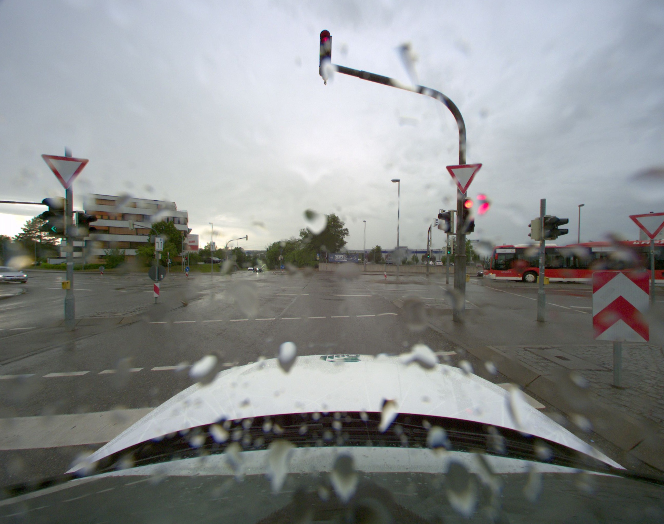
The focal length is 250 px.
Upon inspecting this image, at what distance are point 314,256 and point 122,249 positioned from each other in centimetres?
4369

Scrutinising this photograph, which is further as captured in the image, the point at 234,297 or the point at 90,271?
the point at 90,271

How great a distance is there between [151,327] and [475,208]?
10.8m

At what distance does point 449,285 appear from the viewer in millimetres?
16747

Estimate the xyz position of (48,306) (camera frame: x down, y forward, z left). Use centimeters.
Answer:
(183, 1010, 1172)

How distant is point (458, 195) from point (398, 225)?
44.8 ft

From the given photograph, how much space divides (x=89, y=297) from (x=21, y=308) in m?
2.92

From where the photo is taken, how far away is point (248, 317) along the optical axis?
7013mm

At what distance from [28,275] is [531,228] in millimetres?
36388

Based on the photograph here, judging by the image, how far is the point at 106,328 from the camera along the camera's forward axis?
599 cm

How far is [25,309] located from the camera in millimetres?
9579

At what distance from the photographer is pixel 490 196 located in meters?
6.08

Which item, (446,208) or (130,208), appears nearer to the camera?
(446,208)

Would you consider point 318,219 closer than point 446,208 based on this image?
No

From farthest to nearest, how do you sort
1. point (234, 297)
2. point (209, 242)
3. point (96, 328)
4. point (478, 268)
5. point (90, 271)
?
1. point (90, 271)
2. point (209, 242)
3. point (478, 268)
4. point (234, 297)
5. point (96, 328)

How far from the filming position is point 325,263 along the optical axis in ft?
152

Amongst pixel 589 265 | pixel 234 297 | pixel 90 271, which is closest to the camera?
pixel 234 297

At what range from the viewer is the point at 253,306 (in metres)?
8.81

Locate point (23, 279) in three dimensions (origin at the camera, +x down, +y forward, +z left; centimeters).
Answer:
(161, 2169, 2734)

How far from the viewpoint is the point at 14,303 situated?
36.0 ft

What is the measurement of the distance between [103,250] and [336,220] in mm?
52011

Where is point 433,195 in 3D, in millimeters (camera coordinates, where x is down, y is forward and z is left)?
(-1699, 6585, -2575)

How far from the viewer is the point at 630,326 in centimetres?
615
